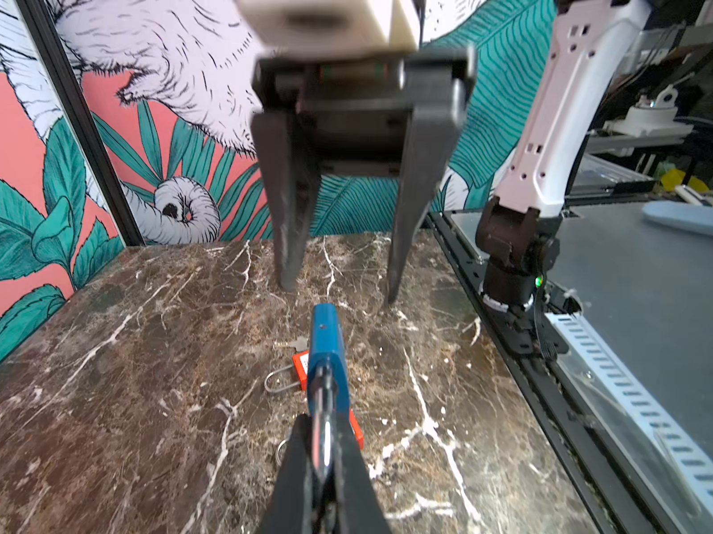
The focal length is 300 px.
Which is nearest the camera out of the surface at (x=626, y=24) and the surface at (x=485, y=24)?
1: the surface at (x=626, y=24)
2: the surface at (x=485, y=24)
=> 1
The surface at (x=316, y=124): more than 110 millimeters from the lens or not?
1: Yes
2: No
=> 1
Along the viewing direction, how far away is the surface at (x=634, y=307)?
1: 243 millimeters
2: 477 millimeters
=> 2
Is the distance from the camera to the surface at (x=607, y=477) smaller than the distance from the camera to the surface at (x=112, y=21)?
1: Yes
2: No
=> 1
